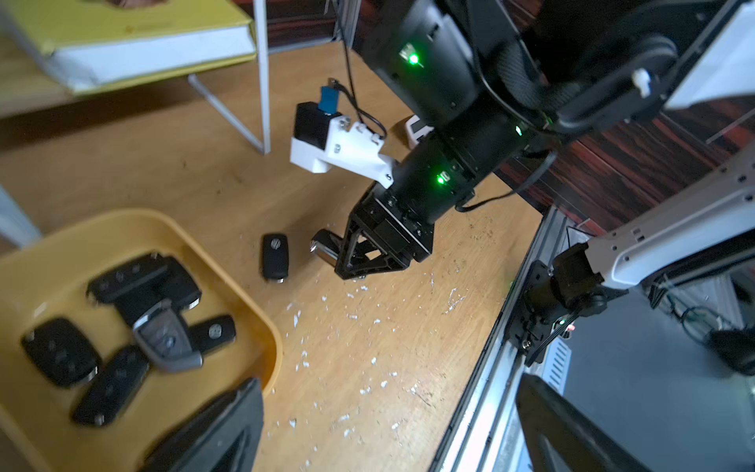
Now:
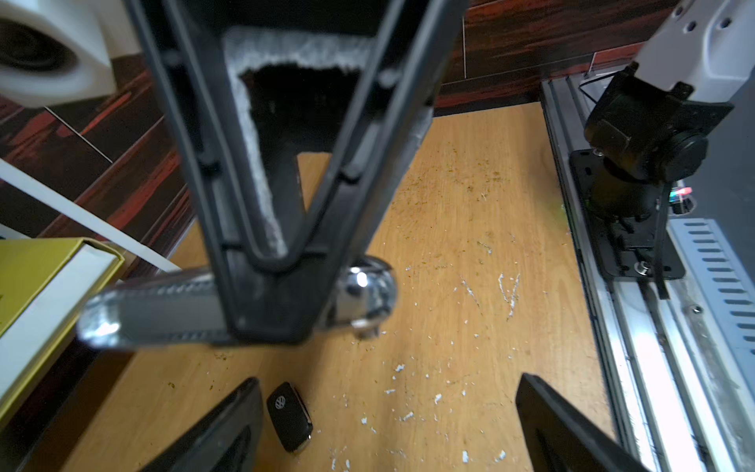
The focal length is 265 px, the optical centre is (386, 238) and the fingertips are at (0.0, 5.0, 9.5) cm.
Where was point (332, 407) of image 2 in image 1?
[306, 275]
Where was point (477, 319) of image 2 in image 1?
[426, 299]
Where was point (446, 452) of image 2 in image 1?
[364, 350]
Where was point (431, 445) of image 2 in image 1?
[358, 341]
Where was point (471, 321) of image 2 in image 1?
[422, 298]
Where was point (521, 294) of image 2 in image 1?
[458, 307]
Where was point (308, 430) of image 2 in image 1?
[283, 276]
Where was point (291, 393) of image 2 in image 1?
[285, 245]
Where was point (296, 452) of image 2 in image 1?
[267, 281]
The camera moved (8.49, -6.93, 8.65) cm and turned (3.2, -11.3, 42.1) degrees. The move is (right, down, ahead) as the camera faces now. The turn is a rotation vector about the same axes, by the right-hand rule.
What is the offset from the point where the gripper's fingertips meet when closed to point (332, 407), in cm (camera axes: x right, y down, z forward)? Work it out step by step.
Same point in image 1: (306, 275)
Lens distortion: small, but non-square pixels can throw off triangulation
Depth by eye: about 29.2 cm
Right of the camera: about -6.0 cm
Down from the camera: about 17.4 cm
Offset = (right, down, depth) - fingertips = (-6.0, 17.4, 29.2) - (0.0, 5.0, 9.5) = (-6.0, 12.4, 19.7) cm
Would the fingertips close on that exact spot? no
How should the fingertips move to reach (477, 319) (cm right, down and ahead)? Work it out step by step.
Same point in image 1: (426, 299)
Lens distortion: small
Corrected for the turn = (426, 299) rotated by (-3.2, 11.3, -42.1) degrees = (517, 253)
Parallax in y = 253 - 319 = -66 px
Pixels from centre = 253 - 238 = 15 px
Depth = (focal length * move down - pixels from centre * move ahead) / parallax = (265 * (-6.93) - 15 * 8.65) / (-66) = (-1836.45 - 129.75) / (-66) = -1966.2 / (-66) = 29.8 cm
Right of the camera: about 10.1 cm
Down from the camera: about 8.5 cm
Offset = (right, down, depth) - fingertips = (10.1, 8.5, 29.8) - (0.0, 5.0, 9.5) = (10.1, 3.5, 20.3) cm
Would the fingertips close on that exact spot? no
